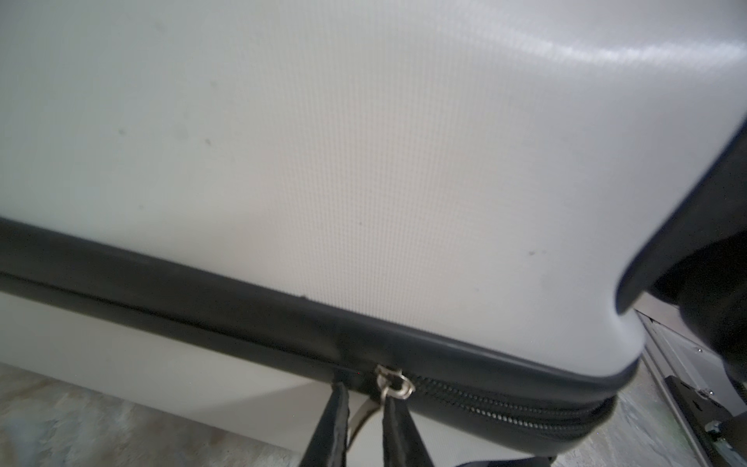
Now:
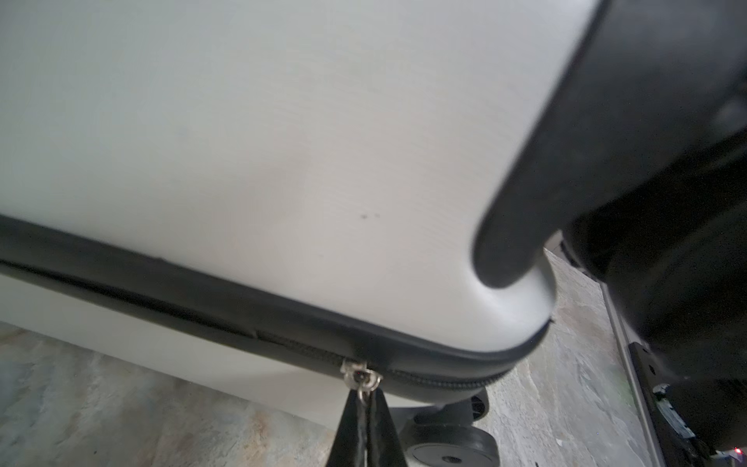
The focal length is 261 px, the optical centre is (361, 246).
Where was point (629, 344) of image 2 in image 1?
[665, 378]
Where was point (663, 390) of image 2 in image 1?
[716, 428]
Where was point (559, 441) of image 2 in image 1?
out of view
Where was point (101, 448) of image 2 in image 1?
out of view
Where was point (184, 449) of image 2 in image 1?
out of view
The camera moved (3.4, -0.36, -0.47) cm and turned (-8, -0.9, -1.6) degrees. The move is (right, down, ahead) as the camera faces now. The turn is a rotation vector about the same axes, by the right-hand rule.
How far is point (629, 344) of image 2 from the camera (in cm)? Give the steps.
Match in image 1: (665, 378)
Lens distortion: small, but non-square pixels can throw off triangulation
Estimated depth ≈ 38.1 cm
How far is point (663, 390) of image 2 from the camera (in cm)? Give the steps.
Match in image 1: (716, 428)
Lens distortion: small, but non-square pixels can throw off triangulation
Estimated depth ≈ 32.7 cm
